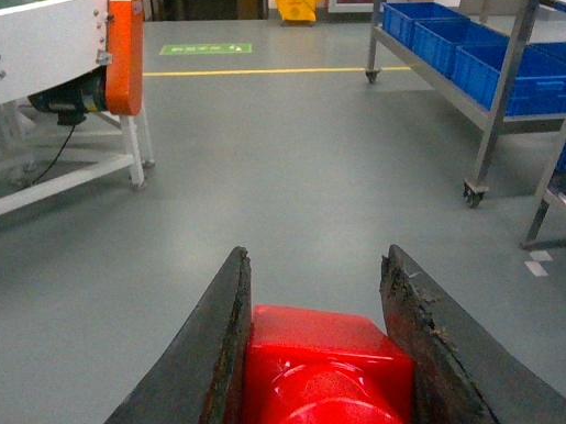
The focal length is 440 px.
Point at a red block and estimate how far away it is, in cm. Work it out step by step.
Pixel: (323, 370)
Endpoints: (245, 363), (412, 372)
Size in the image = √((412 - 245)² + (372 - 363)²) = 167 px
Real size ≈ 3.1 cm
Depth = focal length · real size / size in the image = 440 · 3.1 / 167 = 8.2 cm
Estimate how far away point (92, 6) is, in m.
1.45
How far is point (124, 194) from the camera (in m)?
1.91
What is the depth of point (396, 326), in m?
0.09
